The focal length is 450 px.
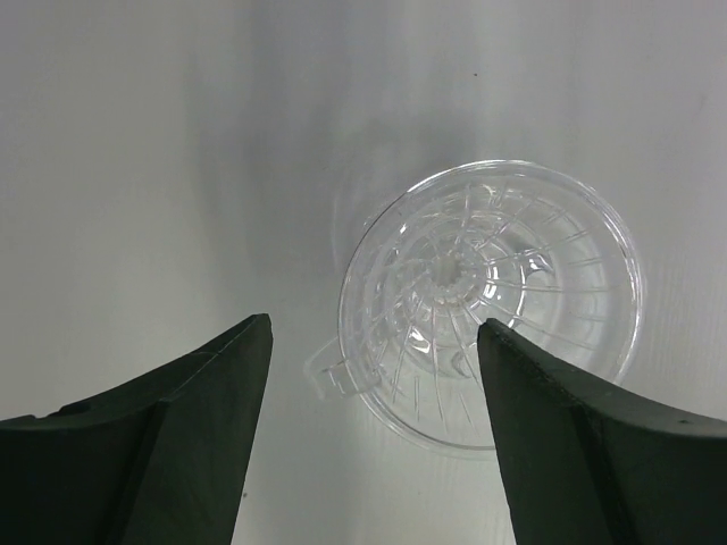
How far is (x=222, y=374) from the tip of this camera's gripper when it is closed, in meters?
0.058

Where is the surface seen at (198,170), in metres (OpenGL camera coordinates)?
(-0.083, 0.049, -0.213)

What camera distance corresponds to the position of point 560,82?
0.694 feet

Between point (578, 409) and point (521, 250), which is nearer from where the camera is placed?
point (578, 409)

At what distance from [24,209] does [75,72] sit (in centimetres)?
7.1

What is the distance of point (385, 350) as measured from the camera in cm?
23.6

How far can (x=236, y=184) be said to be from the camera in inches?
8.48

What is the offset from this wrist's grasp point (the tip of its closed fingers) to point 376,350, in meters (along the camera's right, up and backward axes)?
(0.003, -0.022, -0.086)

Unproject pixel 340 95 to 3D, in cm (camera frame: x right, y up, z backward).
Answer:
(-1.4, 8.4, -20.9)

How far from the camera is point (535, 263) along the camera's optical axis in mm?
230

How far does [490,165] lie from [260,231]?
0.118m

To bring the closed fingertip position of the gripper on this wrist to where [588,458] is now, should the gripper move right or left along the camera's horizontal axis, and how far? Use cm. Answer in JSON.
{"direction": "right", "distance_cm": 3.5}

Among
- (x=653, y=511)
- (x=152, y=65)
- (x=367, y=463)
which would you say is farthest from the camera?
(x=367, y=463)

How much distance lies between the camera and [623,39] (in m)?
0.209

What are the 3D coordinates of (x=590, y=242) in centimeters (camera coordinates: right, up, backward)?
(11.4, 1.6, -22.9)

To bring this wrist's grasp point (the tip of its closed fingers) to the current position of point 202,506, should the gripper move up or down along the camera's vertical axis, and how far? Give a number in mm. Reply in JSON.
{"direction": "down", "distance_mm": 30}

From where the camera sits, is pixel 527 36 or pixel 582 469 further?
pixel 527 36

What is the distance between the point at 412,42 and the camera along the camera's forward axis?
0.205m

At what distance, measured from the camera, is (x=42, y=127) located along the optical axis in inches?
8.13

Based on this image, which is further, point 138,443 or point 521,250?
point 521,250

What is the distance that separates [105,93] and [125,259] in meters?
0.079

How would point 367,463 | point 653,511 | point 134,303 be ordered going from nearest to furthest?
point 653,511 < point 134,303 < point 367,463

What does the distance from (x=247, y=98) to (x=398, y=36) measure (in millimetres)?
76

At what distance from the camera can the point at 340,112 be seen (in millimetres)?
210

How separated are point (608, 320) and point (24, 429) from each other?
25.3 cm

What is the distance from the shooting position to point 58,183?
212 mm

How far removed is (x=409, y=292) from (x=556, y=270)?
7.8 centimetres
